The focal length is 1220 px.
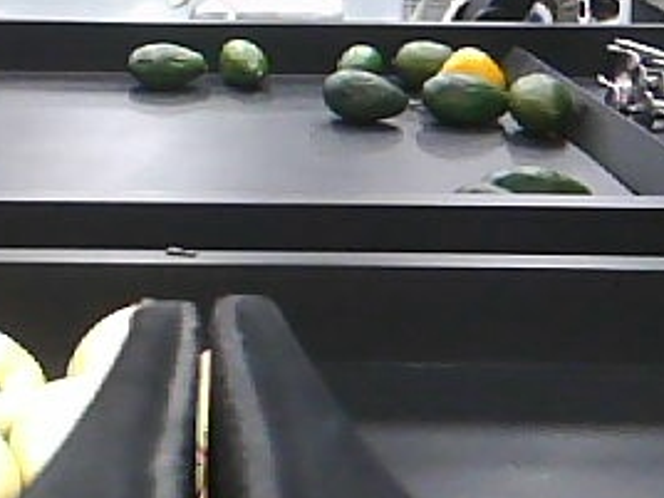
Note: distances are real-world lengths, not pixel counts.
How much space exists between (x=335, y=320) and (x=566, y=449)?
16.5 centimetres

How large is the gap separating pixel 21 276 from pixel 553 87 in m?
0.718

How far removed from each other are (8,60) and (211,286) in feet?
2.777

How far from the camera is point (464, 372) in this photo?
834 millimetres

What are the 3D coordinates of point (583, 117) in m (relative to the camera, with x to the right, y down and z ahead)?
(0.264, -0.140, 1.326)

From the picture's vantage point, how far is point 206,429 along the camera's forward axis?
0.108 meters

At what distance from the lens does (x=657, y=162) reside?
3.768 feet

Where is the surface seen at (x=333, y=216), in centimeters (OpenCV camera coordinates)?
(0.0, -2.3, 90.8)

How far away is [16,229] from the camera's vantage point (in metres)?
0.887

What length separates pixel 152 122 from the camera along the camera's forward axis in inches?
52.65

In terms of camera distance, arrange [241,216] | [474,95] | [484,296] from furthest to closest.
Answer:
[474,95]
[241,216]
[484,296]

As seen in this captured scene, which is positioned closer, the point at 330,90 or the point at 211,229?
the point at 211,229

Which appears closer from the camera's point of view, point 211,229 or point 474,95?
point 211,229

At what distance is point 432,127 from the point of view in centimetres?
136.7

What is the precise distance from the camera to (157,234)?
35.40 inches

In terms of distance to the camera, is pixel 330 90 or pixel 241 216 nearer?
pixel 241 216

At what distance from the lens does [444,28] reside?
62.48 inches

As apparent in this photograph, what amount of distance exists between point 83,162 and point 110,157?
0.094 feet

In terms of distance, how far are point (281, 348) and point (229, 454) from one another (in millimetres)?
11

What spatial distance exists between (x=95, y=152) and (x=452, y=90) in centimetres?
40.6

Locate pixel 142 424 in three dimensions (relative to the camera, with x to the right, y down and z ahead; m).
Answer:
(-0.014, 0.013, 0.092)

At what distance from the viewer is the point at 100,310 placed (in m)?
0.806

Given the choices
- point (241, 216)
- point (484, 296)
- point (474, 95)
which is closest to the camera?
point (484, 296)
